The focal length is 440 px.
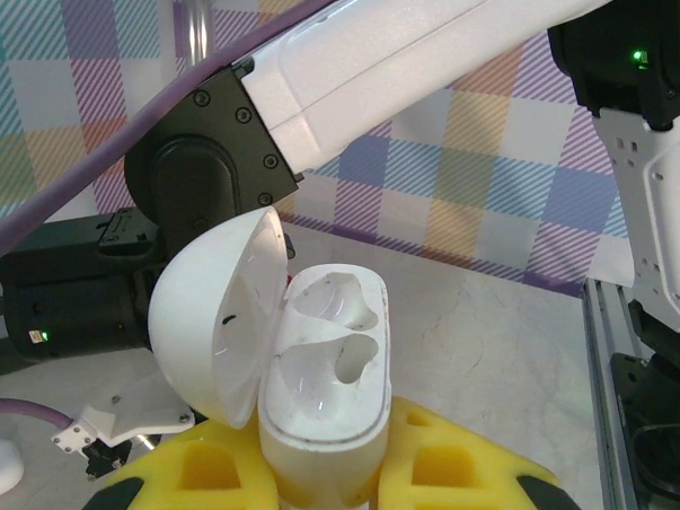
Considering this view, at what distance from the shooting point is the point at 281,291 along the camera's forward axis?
8.5 cm

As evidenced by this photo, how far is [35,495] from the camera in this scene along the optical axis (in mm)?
305

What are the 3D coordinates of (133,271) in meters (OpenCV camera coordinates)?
(-0.098, 0.008, 0.207)

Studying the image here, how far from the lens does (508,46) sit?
0.20 m

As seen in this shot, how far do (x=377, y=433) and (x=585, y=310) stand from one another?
0.67 m

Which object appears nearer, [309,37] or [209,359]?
[209,359]

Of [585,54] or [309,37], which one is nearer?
[309,37]

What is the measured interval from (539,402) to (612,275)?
1.165 ft

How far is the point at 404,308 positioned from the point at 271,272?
0.51m

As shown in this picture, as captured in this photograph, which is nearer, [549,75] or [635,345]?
[635,345]

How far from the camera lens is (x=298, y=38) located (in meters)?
0.18

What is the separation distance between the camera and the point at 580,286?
0.72m

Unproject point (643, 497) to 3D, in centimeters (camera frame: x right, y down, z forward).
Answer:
(24.4, 19.5, 35.8)

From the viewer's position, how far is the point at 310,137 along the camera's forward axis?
191mm

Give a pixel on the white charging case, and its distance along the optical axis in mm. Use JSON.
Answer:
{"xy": [329, 385], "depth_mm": 68}

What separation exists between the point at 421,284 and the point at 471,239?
0.18m

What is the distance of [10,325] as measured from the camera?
7.80 inches

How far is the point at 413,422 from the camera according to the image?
0.252 feet
